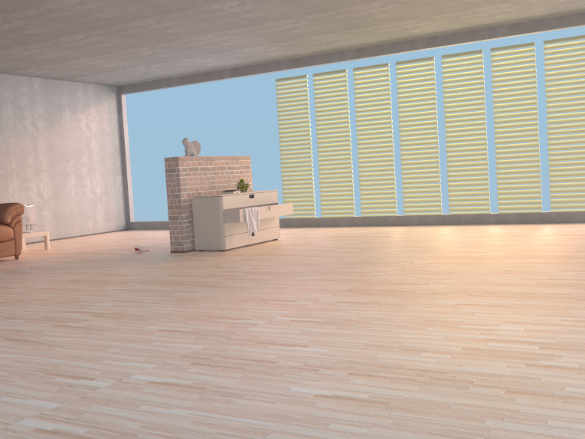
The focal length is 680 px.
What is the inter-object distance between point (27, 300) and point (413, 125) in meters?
5.75

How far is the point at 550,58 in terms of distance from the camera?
8111mm

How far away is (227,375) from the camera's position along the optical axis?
8.94 feet

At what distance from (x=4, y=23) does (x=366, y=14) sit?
3.72 metres

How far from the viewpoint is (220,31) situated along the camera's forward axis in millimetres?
7774

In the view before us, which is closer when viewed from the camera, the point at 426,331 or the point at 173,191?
the point at 426,331

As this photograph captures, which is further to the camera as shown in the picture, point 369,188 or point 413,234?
point 369,188

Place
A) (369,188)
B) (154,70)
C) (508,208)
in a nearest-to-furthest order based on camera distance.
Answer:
(508,208) → (369,188) → (154,70)

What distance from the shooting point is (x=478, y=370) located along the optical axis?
258 cm

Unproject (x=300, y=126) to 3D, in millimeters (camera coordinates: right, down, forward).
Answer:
(119, -1373, 9952)

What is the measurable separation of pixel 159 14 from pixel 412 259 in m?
3.52

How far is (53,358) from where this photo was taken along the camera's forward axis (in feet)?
10.4

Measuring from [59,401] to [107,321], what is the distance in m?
1.45

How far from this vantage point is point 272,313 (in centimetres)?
389

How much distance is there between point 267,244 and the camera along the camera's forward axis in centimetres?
781

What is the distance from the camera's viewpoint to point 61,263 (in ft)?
23.7

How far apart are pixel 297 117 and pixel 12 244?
4.30 metres

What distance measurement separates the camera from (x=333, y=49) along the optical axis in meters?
9.30

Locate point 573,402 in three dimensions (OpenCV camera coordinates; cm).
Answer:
(90, 59, 218)

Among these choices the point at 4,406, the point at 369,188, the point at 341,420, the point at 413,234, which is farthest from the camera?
the point at 369,188

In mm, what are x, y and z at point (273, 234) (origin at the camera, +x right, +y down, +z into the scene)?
(-226, 175, 8214)

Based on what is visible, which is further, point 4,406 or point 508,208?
point 508,208

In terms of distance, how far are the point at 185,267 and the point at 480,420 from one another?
4.46m
